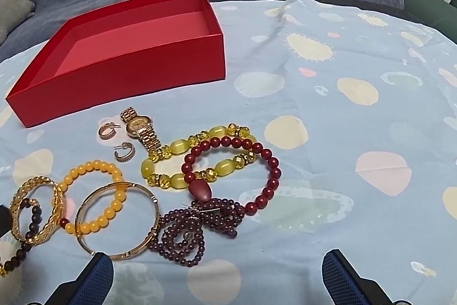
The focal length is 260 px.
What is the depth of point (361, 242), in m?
0.140
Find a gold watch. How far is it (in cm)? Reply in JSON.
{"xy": [138, 126], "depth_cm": 20.9}
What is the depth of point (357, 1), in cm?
42.9
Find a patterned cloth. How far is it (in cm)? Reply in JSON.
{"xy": [411, 166], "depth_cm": 16.7}
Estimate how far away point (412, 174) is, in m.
0.163
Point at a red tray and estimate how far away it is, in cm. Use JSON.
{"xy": [115, 35], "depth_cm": 35.5}
